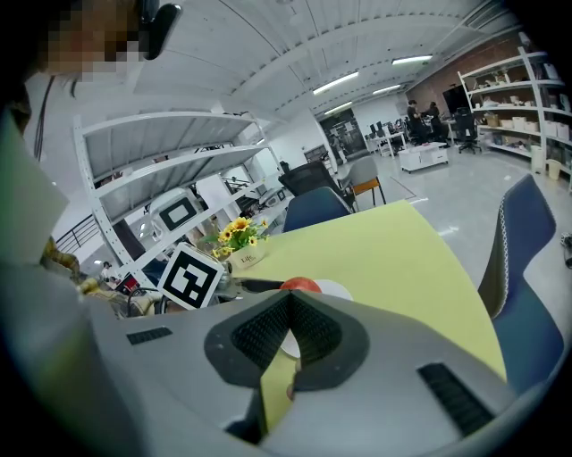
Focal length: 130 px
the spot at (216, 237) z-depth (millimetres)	423
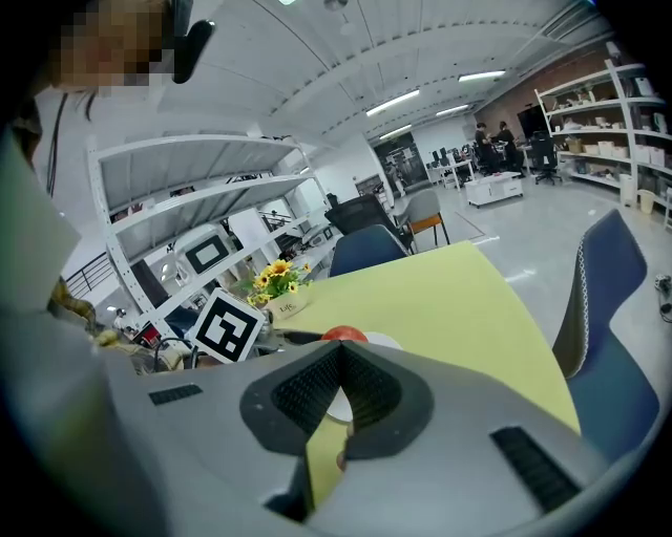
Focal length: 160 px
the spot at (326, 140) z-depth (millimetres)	3789
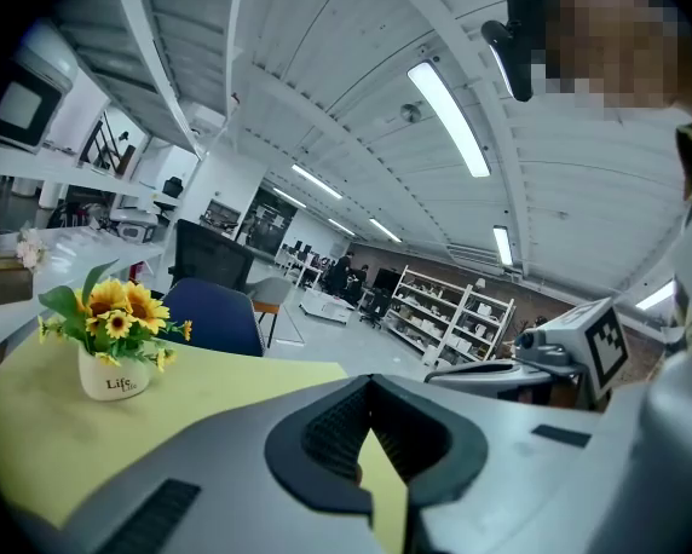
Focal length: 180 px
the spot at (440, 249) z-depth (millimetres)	4225
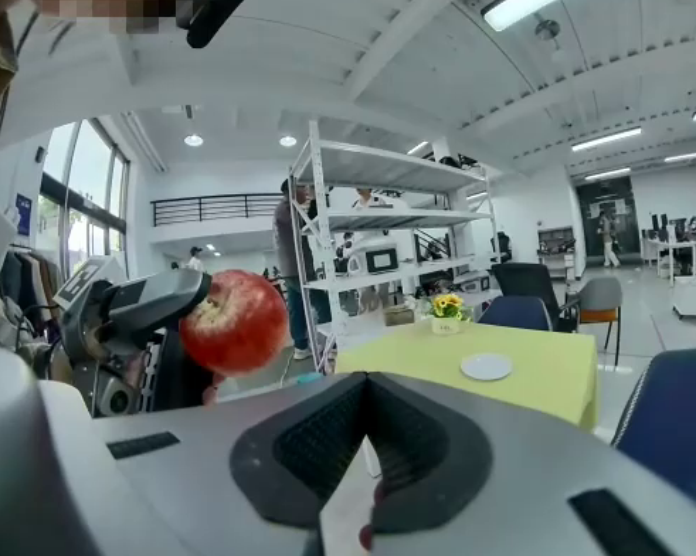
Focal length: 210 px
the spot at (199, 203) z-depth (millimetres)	5820
